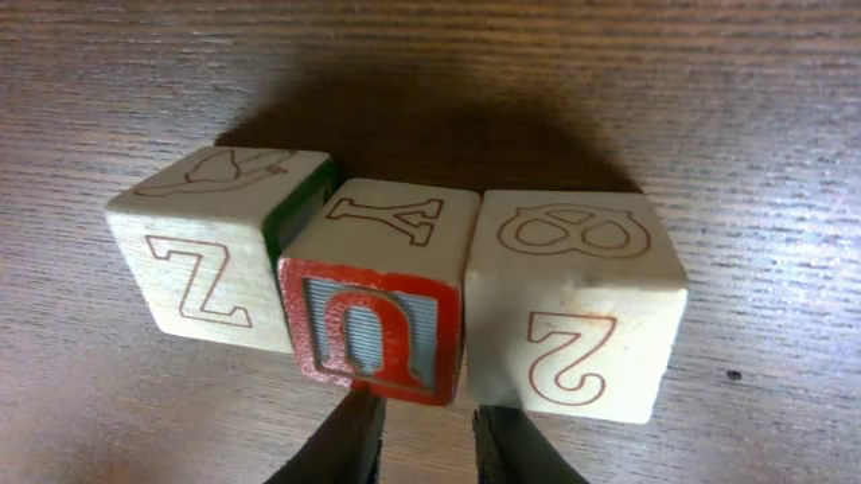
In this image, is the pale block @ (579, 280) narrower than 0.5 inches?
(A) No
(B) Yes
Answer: A
